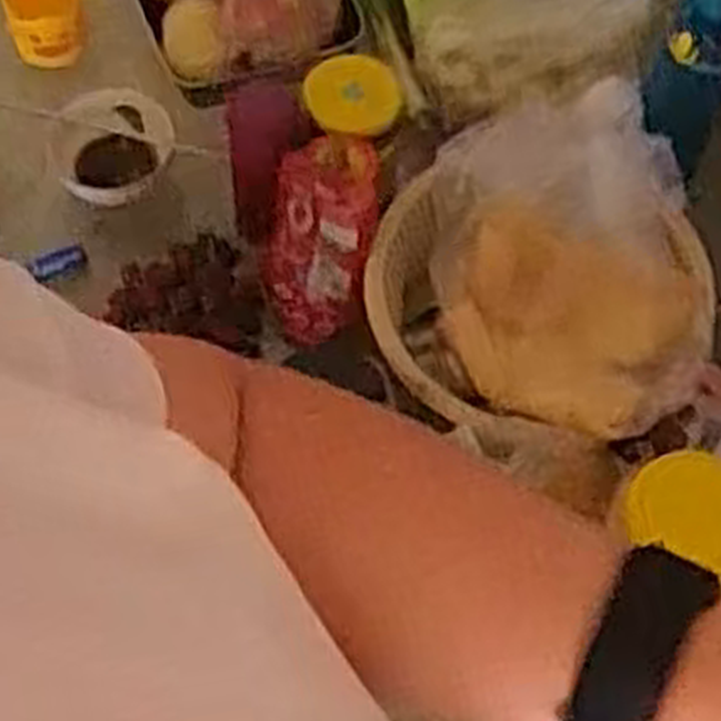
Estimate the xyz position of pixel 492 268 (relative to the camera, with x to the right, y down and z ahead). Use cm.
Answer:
(10.9, -7.6, 102.4)

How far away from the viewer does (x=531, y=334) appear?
1025mm

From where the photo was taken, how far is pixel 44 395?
0.823ft

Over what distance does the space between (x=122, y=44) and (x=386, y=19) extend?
269 millimetres

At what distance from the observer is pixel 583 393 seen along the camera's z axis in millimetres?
1011

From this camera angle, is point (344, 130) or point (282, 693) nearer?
point (282, 693)

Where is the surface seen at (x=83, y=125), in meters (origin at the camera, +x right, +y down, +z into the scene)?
(-0.258, -0.219, 1.172)

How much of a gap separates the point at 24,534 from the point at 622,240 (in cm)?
81.6

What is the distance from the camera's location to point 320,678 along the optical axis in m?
0.28

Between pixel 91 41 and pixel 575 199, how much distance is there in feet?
1.77

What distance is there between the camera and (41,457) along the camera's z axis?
0.24m

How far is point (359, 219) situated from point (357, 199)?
1.8 cm

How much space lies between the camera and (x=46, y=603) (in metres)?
0.23

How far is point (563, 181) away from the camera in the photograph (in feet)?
3.25

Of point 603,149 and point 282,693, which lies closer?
point 282,693

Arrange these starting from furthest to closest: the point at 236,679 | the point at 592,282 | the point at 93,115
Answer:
1. the point at 93,115
2. the point at 592,282
3. the point at 236,679

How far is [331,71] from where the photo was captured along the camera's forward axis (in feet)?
3.53

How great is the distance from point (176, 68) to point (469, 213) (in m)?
0.35

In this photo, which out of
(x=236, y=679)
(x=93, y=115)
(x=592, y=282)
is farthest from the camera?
(x=93, y=115)

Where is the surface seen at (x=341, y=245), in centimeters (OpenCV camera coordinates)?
(-1.6, -9.7, 104.9)

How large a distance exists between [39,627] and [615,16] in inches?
36.84

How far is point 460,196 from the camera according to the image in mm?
1028
